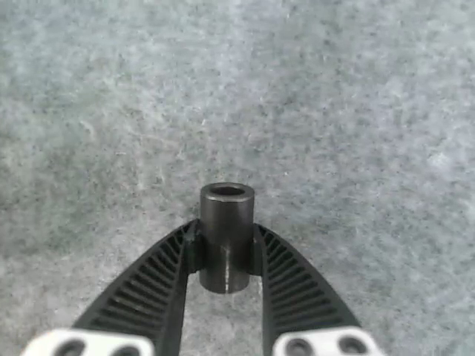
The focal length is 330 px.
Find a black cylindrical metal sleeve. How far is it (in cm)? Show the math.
Location: (226, 215)
Opposite edges: (226, 293), (227, 182)
Size in the image = √((227 - 226)² + (293 - 182)²) = 111 px
Physical size ≈ 4.0 cm
Distance from the camera = focal length · physical size / size in the image = 330 · 4.0 / 111 = 11.9 cm
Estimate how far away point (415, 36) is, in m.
0.141
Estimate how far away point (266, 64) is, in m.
0.143
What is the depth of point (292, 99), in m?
0.142
